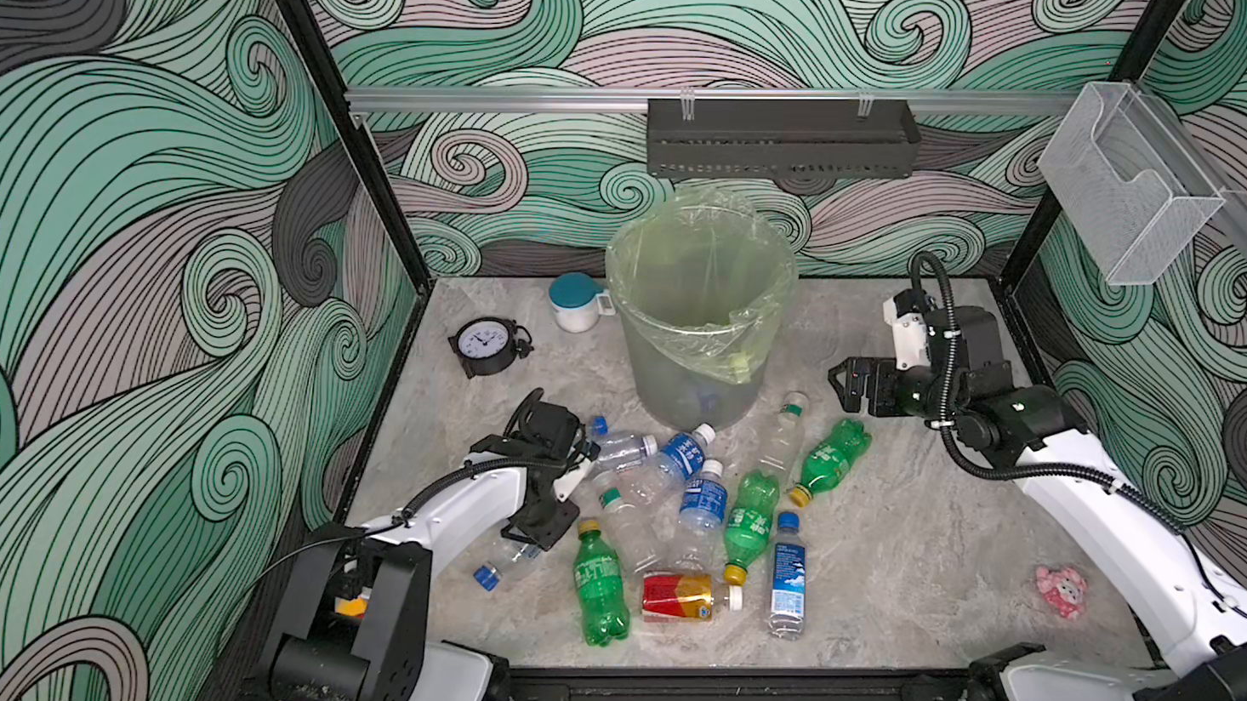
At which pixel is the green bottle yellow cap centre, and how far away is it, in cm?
(748, 521), 85.1 cm
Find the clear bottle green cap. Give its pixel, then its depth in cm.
(777, 450), 100.4 cm
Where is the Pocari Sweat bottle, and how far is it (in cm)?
(704, 505), 87.3 cm
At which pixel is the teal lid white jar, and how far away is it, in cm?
(577, 300), 110.1 cm
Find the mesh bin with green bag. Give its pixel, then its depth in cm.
(691, 271), 100.7 cm
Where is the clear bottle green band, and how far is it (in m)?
(635, 541), 0.892 m
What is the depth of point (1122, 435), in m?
0.969
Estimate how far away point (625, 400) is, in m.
1.052
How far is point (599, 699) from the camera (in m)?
0.775
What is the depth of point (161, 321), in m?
0.660
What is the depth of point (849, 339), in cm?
113.8
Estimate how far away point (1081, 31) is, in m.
0.903
